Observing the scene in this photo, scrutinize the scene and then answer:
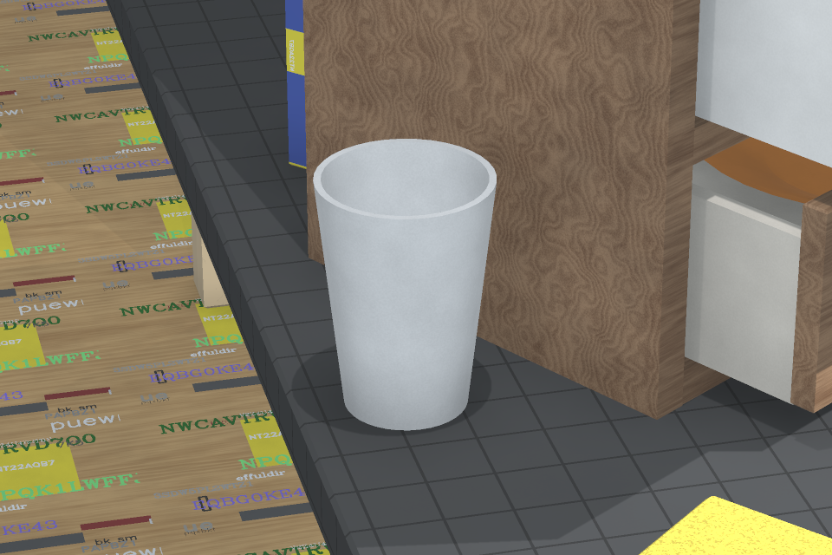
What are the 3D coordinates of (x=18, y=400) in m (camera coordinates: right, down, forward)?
(-0.381, 0.118, 2.930)

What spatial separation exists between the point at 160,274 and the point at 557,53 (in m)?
1.964

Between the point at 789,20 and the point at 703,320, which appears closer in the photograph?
the point at 789,20

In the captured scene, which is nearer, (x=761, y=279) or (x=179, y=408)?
(x=761, y=279)

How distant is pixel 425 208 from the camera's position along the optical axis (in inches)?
49.66

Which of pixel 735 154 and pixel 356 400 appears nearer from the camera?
pixel 356 400

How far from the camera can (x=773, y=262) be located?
1.213m

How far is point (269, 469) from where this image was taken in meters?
2.816

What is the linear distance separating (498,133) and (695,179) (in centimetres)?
17.4

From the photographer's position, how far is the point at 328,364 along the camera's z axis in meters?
1.295

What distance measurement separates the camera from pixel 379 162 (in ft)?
4.112

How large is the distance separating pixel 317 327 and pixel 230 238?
0.309 feet

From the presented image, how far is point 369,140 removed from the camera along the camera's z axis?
1324mm

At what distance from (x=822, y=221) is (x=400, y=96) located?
0.682 feet

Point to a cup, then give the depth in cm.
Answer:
(405,275), 120.4 cm

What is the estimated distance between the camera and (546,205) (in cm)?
125.8

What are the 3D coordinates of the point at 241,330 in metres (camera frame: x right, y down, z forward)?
(-0.079, 0.024, 1.375)

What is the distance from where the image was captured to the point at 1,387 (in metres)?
2.952
